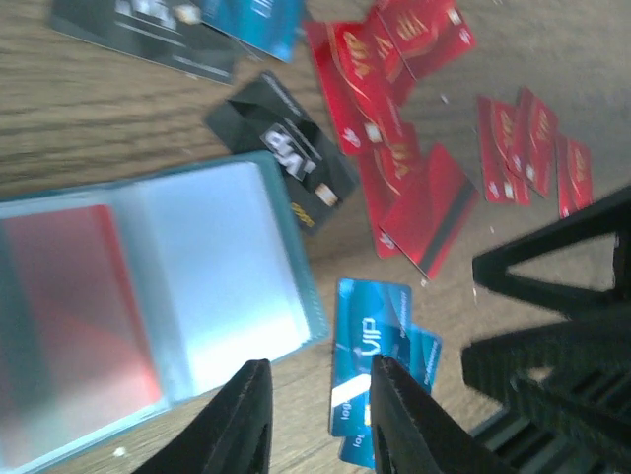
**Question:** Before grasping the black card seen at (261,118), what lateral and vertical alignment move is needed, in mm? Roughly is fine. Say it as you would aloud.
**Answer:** thirty-three millimetres to the left, forty-three millimetres up

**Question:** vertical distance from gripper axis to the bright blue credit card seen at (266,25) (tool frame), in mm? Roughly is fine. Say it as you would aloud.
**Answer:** ninety-one millimetres up

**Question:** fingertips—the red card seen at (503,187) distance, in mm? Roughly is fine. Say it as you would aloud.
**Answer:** two hundred sixty-five millimetres

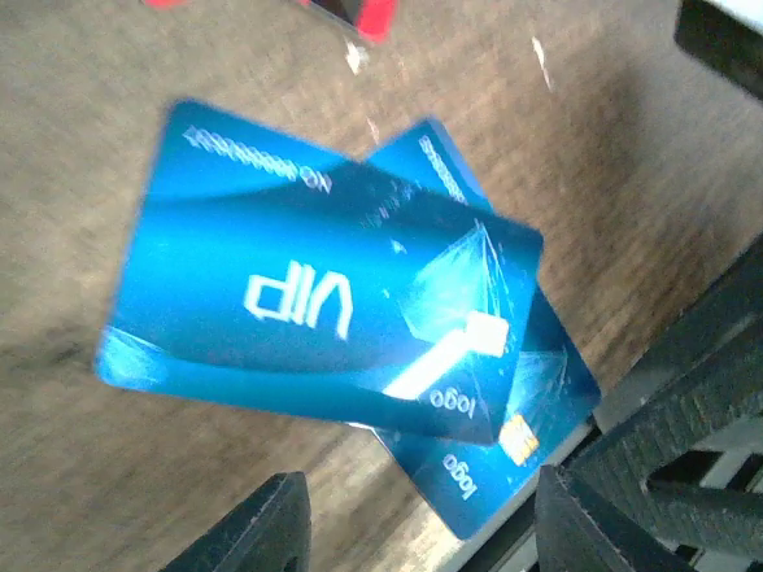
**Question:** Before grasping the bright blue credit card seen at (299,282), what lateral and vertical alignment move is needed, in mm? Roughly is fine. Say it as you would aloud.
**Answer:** twenty-five millimetres to the left, thirty-five millimetres up

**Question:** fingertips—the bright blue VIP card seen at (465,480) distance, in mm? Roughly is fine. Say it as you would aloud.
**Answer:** twenty-seven millimetres

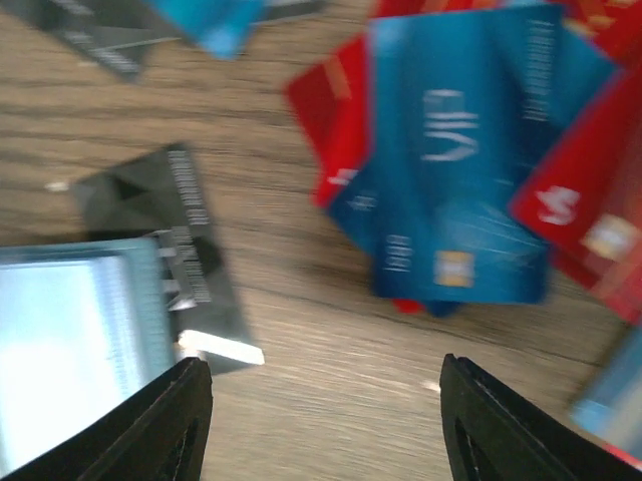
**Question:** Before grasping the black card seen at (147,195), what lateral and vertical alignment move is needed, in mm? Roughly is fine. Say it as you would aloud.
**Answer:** sixty-five millimetres to the left, twenty-six millimetres up

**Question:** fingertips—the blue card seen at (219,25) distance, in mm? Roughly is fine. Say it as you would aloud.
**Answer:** one hundred fourteen millimetres

